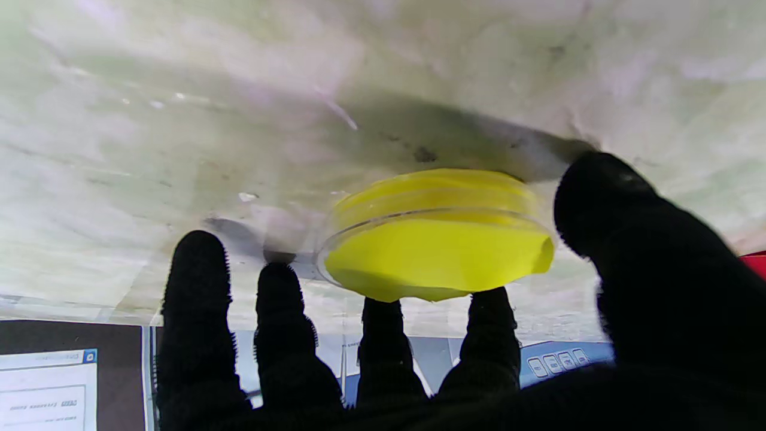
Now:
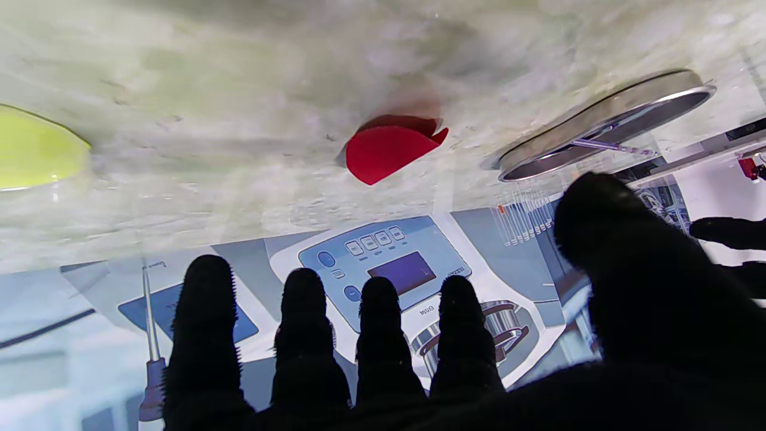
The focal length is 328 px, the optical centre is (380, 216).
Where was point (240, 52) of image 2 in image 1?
out of view
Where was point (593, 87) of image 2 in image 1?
out of view
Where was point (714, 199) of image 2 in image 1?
out of view
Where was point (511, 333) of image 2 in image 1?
out of view
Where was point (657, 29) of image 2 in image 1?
out of view
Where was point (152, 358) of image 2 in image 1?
out of view
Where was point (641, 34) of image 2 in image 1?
out of view
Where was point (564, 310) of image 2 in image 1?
out of view
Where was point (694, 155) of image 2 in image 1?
out of view
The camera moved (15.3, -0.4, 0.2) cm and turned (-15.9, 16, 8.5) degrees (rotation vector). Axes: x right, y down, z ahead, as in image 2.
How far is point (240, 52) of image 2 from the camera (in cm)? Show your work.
Same point in image 1: out of view, so can't triangulate
Estimated depth ≈ 12.1 cm
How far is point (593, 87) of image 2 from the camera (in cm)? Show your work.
Same point in image 1: out of view, so can't triangulate
Estimated depth ≈ 24.2 cm
